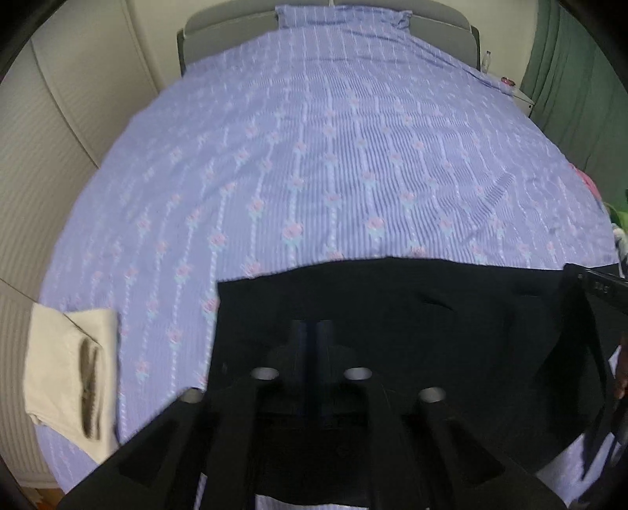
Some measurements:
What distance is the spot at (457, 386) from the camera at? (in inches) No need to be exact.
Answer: ~7 inches.
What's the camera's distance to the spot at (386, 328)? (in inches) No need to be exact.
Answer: ~9 inches.
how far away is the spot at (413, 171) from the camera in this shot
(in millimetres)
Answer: ~326 millimetres.
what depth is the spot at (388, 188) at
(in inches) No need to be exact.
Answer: ~12 inches.
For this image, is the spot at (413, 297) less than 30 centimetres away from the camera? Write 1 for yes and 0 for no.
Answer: 1
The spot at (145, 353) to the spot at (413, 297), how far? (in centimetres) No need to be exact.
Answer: ~33 centimetres.
